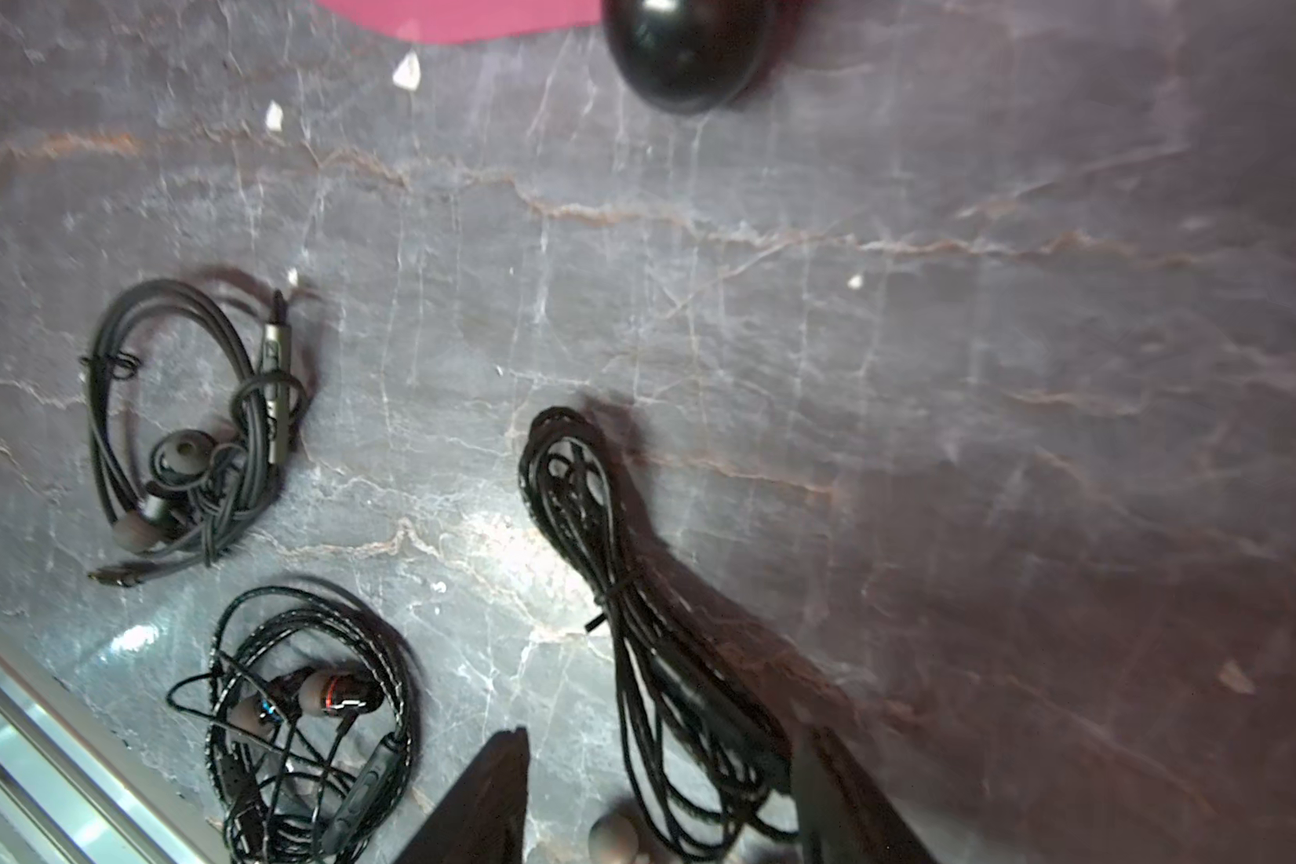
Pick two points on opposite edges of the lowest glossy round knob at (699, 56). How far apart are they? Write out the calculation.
Real span: about 2.6 cm
Edges: (613, 56), (764, 56)
Span in pixels = 764 - 613 = 151 px
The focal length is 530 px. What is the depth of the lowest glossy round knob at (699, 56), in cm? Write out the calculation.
Distance from the camera = focal length * real span / span in pixels = 530 * 2.6 / 151 = 9.1 cm
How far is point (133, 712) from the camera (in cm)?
19.1
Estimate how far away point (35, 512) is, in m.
0.203
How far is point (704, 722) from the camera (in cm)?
11.0
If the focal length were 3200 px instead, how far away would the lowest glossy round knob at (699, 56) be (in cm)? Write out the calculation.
Distance from the camera = focal length * real span / span in pixels = 3200 * 2.6 / 151 = 55.1 cm
